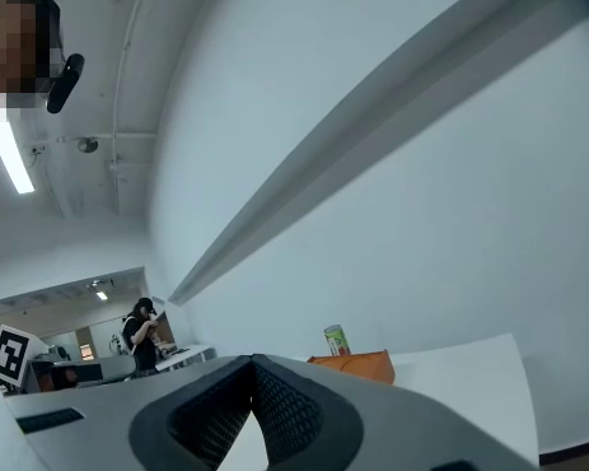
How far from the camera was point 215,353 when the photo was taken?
1.73m

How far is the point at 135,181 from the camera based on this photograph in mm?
2125

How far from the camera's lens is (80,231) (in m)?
1.84

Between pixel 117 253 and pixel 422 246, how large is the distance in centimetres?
343.7

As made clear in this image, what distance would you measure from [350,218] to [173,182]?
1.52 meters

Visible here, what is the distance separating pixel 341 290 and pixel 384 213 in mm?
344

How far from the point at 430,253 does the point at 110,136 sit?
272.8 cm

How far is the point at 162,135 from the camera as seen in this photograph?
161.7 centimetres

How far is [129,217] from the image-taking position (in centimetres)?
249.6

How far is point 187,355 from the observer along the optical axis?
153.8 cm

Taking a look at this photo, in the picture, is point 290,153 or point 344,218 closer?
point 290,153

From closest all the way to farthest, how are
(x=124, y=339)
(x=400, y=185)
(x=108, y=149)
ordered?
(x=400, y=185) → (x=124, y=339) → (x=108, y=149)

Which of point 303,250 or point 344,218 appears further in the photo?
point 303,250

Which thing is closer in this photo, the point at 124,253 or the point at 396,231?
the point at 396,231

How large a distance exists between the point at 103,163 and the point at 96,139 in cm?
51.6

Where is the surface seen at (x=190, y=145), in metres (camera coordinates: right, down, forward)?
(-0.700, -0.653, 1.177)

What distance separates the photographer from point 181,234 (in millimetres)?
1469

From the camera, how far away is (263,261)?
1065 mm

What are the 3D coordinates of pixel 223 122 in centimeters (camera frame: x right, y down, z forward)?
(-34.5, -59.8, 89.8)

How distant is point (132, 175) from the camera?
2018mm

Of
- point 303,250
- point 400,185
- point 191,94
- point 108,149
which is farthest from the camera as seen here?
point 108,149

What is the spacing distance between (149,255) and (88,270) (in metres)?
0.97

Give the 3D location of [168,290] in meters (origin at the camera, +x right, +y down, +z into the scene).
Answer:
(-1.644, 0.713, 2.114)
